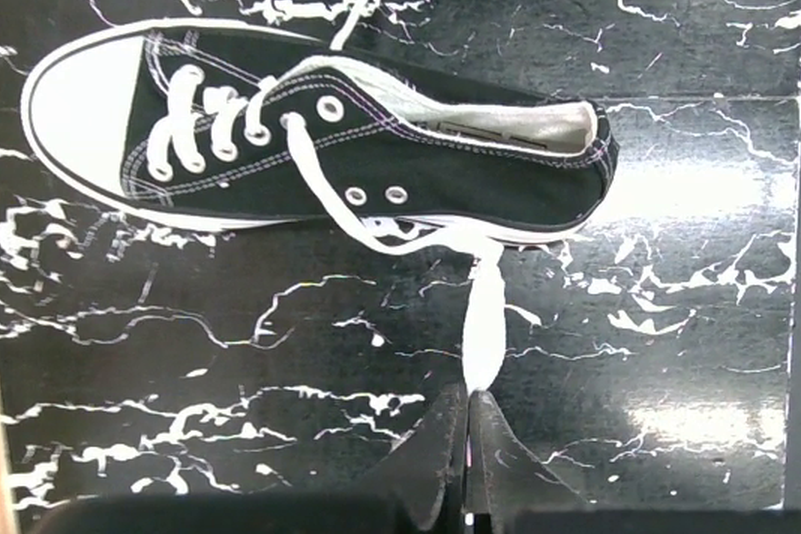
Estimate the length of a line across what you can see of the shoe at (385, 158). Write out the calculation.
Actual size ≈ 20.7 cm
Opposite edges: (123, 25), (551, 242)
Size in the image = √((551 - 123)² + (242 - 25)²) = 480 px
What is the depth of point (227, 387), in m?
0.294
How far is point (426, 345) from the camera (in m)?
0.285
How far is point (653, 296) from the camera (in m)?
0.274
